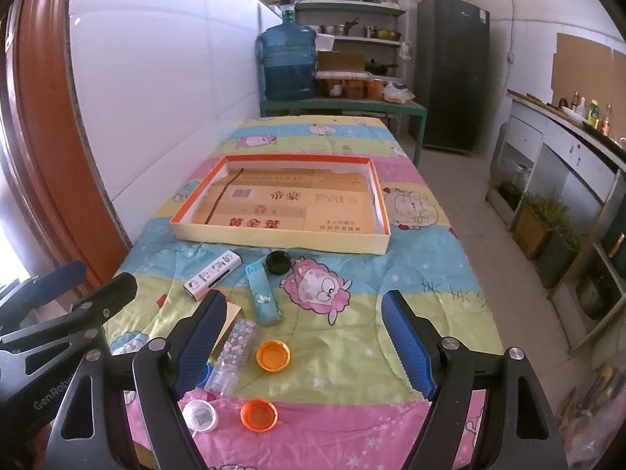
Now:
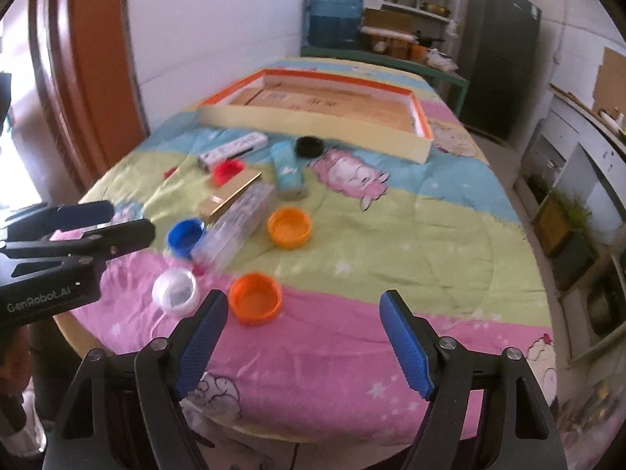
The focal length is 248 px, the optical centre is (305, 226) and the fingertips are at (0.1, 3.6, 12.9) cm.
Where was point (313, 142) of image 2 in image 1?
[281, 257]
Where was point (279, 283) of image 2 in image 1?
[273, 402]
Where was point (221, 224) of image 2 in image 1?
[221, 364]
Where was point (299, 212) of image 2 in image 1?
[279, 343]
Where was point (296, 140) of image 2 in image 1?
[266, 258]
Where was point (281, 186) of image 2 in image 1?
[260, 316]
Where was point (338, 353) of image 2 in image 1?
[322, 443]
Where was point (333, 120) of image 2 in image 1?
[296, 233]
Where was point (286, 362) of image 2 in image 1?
[288, 453]
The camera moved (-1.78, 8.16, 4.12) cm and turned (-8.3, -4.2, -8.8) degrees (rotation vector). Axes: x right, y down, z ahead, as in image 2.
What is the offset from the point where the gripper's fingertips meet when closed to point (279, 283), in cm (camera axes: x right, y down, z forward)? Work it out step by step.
Match in image 1: (273, 402)
Lens distortion: too large to triangulate
Depth by eye ~ 15.3 cm
Right of the camera = (x - centre x) * depth / focal length = (279 - 305) * 15.3 / 248 = -1.6 cm
Down from the camera = (y - centre y) * depth / focal length = (283 - 226) * 15.3 / 248 = 3.5 cm
Offset = (right, down, depth) - fingertips = (-1.6, 3.5, 15.3) - (0.1, 3.6, 12.9) = (-1.7, -0.1, 2.4) cm
Between the fingers? no
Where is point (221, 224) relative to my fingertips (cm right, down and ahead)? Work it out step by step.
Match in image 1: (221, 364)
Lens distortion: too large to triangulate
Depth by eye ~ 16.1 cm
Right of the camera ~ -5.7 cm
Down from the camera ~ -0.1 cm
Offset = (right, down, depth) - fingertips = (-5.7, -0.1, 16.1) - (0.1, 3.6, 12.9) = (-5.8, -3.7, 3.2) cm
Between the fingers? no
